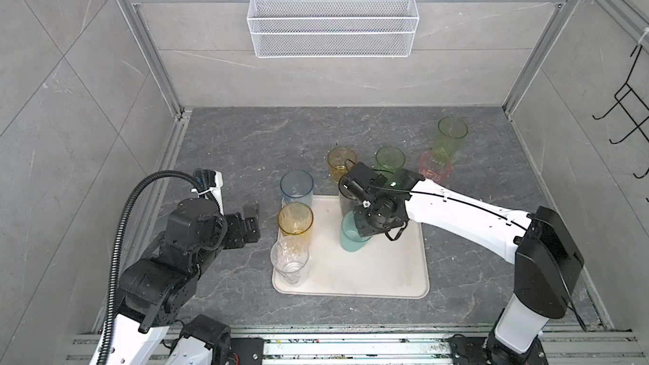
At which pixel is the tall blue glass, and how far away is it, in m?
(297, 181), 0.874 m
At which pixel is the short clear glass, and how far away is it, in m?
(289, 262), 0.878 m
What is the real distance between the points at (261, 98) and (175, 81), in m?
0.293
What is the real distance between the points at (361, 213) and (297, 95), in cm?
59.5
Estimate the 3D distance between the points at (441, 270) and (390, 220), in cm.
30.3
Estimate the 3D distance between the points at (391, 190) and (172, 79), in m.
0.907
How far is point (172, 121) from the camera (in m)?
1.272
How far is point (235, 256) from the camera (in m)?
0.895
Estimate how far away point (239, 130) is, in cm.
117.0
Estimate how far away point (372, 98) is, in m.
1.245
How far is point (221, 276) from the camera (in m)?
0.867
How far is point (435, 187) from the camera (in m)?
0.580
